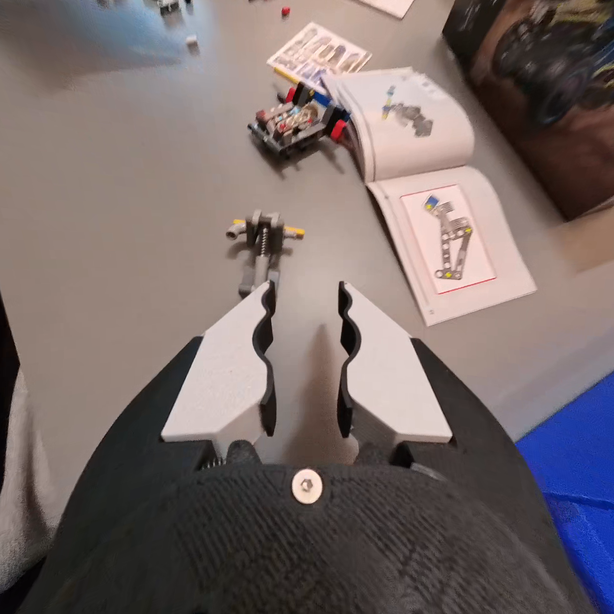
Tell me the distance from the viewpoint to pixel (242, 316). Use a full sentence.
Pixel (242, 316) is at a depth of 4.1 in.

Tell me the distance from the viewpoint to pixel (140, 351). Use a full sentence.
Pixel (140, 351) is at a depth of 6.7 in.

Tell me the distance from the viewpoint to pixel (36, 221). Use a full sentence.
Pixel (36, 221) is at a depth of 7.5 in.

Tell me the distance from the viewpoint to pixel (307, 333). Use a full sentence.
Pixel (307, 333) is at a depth of 7.3 in.

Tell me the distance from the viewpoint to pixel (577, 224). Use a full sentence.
Pixel (577, 224) is at a depth of 9.3 in.

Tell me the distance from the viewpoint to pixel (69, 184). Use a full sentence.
Pixel (69, 184) is at a depth of 7.9 in.

